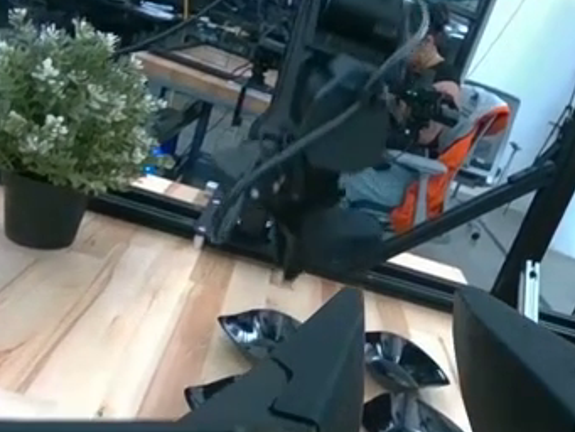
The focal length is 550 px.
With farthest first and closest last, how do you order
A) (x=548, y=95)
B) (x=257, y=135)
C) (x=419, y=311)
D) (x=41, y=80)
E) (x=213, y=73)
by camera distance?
1. (x=548, y=95)
2. (x=213, y=73)
3. (x=419, y=311)
4. (x=41, y=80)
5. (x=257, y=135)

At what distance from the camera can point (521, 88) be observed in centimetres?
326.7

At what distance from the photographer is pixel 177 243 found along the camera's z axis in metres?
0.680

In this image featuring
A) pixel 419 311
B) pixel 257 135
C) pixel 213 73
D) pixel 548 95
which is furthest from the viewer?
pixel 548 95

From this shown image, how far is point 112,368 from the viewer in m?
0.449

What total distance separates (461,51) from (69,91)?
321.6cm

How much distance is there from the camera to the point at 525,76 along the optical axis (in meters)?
3.251

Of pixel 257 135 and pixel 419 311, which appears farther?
pixel 419 311

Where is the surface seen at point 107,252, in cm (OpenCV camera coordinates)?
(-19.0, 3.9, 61.7)

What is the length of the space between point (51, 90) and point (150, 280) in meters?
0.204

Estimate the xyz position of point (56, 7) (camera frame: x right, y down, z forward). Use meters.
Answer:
(-1.482, -1.355, 3.783)

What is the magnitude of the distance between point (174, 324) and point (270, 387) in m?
0.478

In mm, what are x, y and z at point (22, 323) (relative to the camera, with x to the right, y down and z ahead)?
(-212, 87, 474)

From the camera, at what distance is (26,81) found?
1.649 feet

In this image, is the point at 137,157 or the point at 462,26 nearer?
the point at 137,157

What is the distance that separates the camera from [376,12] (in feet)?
1.232

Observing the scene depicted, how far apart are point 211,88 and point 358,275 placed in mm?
1134

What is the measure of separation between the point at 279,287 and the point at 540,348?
0.582m

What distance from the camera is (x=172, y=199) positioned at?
0.745 meters

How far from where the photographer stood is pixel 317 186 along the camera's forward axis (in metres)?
0.412

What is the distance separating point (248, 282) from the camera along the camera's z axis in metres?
0.642

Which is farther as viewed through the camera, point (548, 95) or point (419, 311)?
point (548, 95)

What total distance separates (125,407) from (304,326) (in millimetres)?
372
